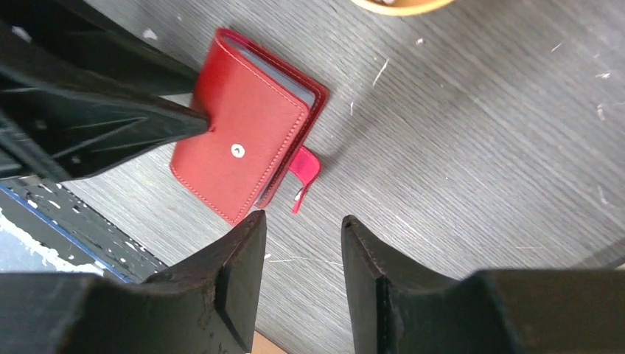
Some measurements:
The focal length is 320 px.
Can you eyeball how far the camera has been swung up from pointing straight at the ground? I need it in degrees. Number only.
30
